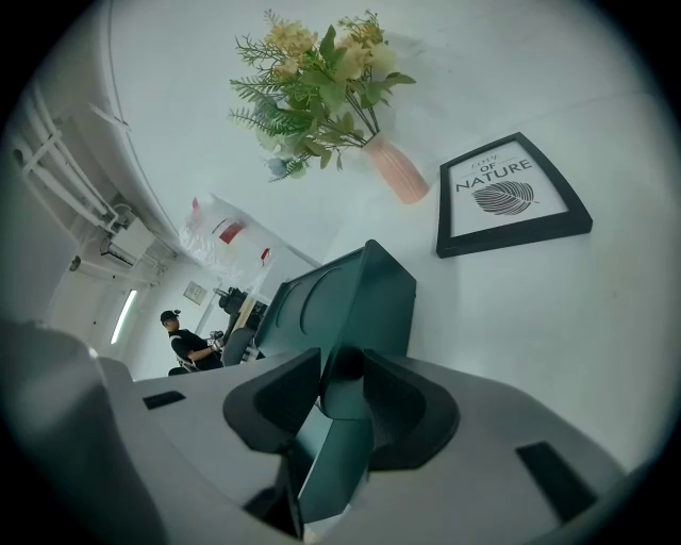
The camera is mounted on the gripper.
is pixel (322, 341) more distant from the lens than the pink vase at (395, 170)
no
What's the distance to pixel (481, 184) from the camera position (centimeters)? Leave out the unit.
15.3
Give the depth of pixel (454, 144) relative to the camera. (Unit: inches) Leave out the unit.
8.8
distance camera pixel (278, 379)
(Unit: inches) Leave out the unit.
2.4
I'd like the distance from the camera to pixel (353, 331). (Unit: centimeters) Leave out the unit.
11.4
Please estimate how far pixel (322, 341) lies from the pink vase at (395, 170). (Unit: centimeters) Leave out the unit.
26.6
